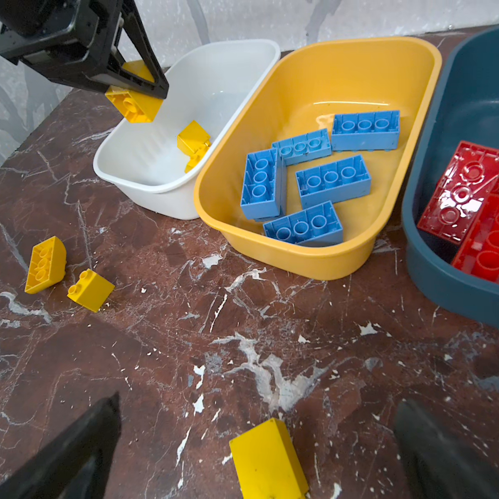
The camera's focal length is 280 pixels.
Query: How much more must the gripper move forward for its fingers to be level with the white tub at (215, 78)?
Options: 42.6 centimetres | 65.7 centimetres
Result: 42.6 centimetres
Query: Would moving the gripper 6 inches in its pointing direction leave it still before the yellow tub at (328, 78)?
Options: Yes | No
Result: Yes
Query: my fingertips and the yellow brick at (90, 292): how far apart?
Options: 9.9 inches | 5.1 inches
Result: 9.9 inches
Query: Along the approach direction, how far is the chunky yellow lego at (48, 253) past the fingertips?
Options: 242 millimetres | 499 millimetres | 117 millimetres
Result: 242 millimetres
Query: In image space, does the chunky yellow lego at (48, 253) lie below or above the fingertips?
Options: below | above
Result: above
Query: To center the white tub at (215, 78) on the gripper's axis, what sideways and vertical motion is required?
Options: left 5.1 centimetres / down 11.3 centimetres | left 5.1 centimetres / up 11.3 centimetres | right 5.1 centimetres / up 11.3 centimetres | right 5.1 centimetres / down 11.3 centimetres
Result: left 5.1 centimetres / up 11.3 centimetres
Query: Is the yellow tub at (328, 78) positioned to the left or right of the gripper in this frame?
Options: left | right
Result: right
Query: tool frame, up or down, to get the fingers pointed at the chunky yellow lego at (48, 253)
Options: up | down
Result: down
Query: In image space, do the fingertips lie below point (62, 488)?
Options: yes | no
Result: no
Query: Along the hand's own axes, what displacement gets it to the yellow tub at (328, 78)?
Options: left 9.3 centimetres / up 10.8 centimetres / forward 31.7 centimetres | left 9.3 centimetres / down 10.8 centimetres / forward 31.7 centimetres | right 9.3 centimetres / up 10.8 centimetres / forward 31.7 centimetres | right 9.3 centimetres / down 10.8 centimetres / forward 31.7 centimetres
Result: right 9.3 centimetres / up 10.8 centimetres / forward 31.7 centimetres
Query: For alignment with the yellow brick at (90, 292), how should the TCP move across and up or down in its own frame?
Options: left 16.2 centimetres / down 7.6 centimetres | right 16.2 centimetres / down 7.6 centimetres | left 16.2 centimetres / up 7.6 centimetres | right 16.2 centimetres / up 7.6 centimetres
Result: left 16.2 centimetres / down 7.6 centimetres
